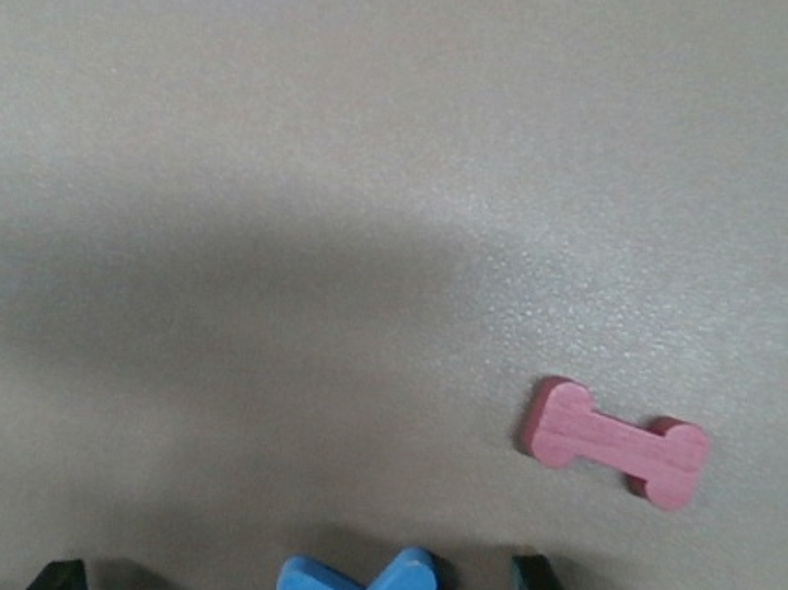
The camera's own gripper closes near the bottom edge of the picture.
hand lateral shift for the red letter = right 2.5 inches
